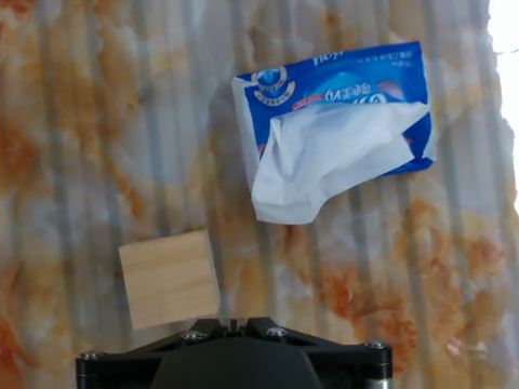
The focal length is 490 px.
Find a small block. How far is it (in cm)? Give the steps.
Position in the image: (170, 277)
Opposite edges: (126, 287), (214, 271)
Size in the image = √((214 − 126)² + (287 − 271)²) = 89 px
True size ≈ 6.3 cm
Depth = focal length × true size / size in the image = 490 × 6.3 / 89 = 34.7 cm
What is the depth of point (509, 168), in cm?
40.8
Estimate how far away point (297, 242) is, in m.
0.404
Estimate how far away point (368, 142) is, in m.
0.353
